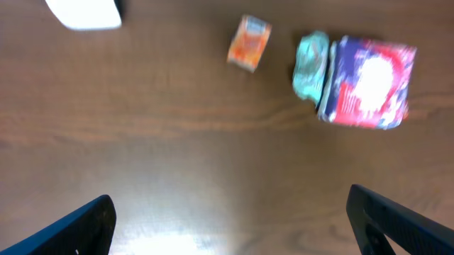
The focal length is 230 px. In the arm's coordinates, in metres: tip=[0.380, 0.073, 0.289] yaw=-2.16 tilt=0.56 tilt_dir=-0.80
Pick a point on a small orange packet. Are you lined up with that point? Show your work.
Small orange packet: pixel (250, 41)
Spot straight below the gripper: (202, 168)
Error right in the picture ≈ 0.072 m
Error up in the picture ≈ 0.206 m
Picture right, in the arm's axes = (cos(yaw), sin(yaw)) = (cos(-2.16), sin(-2.16)) = (-0.556, -0.831)
Picture up, in the arm's axes = (-sin(yaw), cos(yaw)) = (0.831, -0.556)
Move = error right × picture right + error up × picture up = 0.072 × (-0.556, -0.831) + 0.206 × (0.831, -0.556) = (0.131, -0.174) m
New position = tip + move = (0.380, 0.073) + (0.131, -0.174) = (0.511, -0.101) m
Length of the move = √(0.131² + (-0.174)²) = 0.218 m
Lined up (within 0.02 m)? 0.218 ≥ 0.02, so no
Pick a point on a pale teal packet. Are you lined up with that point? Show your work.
Pale teal packet: pixel (309, 71)
Spot straight below the gripper: (202, 168)
Error right in the picture ≈ 0.171 m
Error up in the picture ≈ 0.160 m
Picture right, in the arm's axes = (cos(yaw), sin(yaw)) = (cos(-2.16), sin(-2.16)) = (-0.556, -0.831)
Picture up, in the arm's axes = (-sin(yaw), cos(yaw)) = (0.831, -0.556)
Move = error right × picture right + error up × picture up = 0.171 × (-0.556, -0.831) + 0.160 × (0.831, -0.556) = (0.038, -0.231) m
New position = tip + move = (0.380, 0.073) + (0.038, -0.231) = (0.418, -0.158) m
Length of the move = √(0.038² + (-0.231)²) = 0.234 m
Lined up (within 0.02 m)? 0.234 ≥ 0.02, so no
